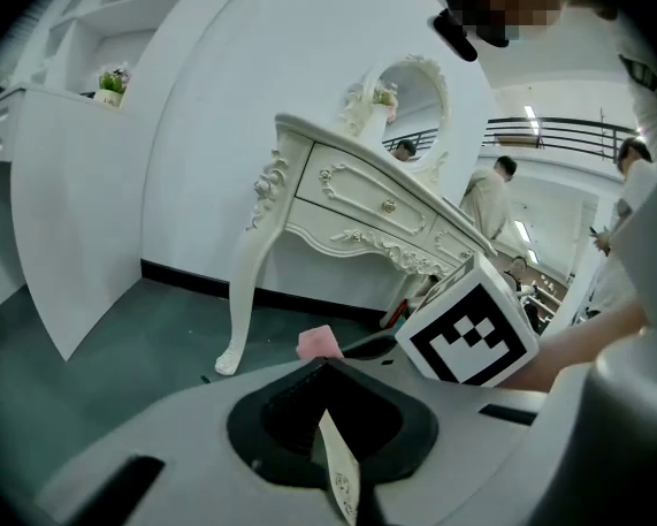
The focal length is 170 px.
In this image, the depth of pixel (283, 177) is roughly 32.2 cm.
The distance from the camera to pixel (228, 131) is 55.6 cm.
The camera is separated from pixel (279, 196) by 33.7 cm.
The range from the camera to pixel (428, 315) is 8.8 cm.
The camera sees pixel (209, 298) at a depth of 77.4 cm.
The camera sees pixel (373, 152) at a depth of 31.7 cm.
